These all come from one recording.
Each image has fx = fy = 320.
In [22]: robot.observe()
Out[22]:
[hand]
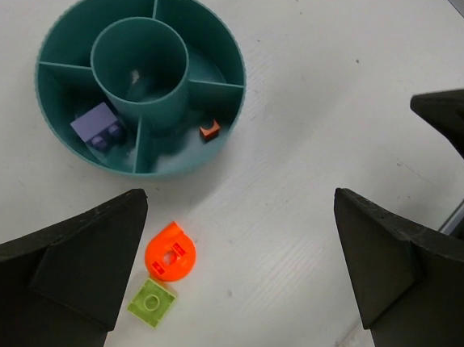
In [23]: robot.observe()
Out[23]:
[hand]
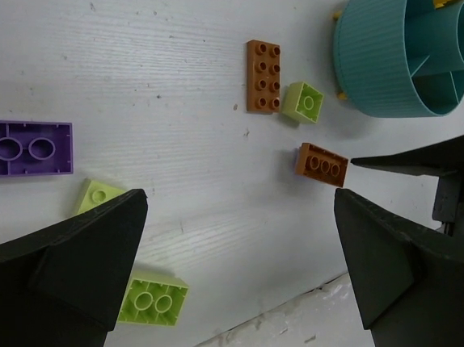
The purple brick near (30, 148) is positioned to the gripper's left.
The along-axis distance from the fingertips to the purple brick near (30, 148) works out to 0.037 meters.
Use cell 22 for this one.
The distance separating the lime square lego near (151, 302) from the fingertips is 0.184 meters.
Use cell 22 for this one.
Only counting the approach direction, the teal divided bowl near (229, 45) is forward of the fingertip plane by 0.154 meters.
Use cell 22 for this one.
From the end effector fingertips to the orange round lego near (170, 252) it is 0.177 meters.
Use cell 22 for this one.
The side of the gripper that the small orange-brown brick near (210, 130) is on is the left.
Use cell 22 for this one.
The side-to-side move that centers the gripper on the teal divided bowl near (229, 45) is 0.011 meters to the left.
